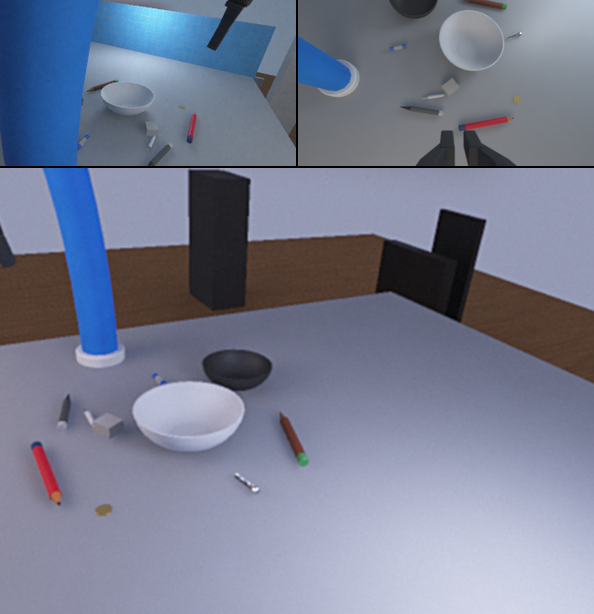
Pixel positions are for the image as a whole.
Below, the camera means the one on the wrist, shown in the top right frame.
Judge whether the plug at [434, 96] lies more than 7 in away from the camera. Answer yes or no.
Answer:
yes
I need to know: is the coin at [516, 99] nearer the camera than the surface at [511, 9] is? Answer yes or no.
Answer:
yes
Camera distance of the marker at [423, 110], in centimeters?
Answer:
I'd estimate 38.2 cm.
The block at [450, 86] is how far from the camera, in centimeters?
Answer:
The depth is 39.5 cm.
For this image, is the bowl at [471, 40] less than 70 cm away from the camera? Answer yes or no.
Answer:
yes
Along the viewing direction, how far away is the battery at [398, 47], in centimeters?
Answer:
41.4 cm, roughly.
